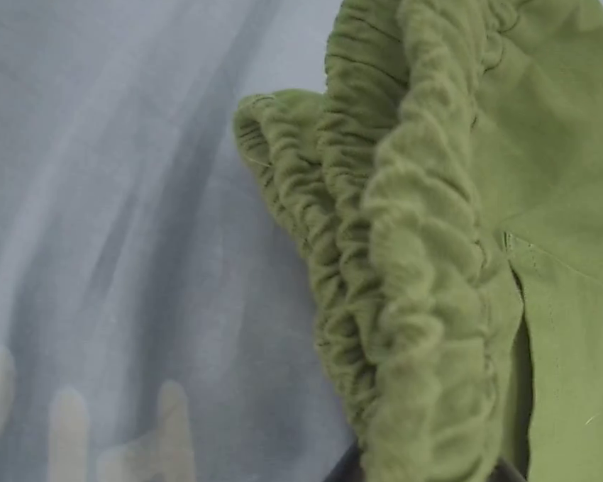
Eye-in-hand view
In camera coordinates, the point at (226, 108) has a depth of 9.2 cm.
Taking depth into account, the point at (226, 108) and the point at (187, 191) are 2.4 cm apart.
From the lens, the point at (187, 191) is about 8.5 cm away.
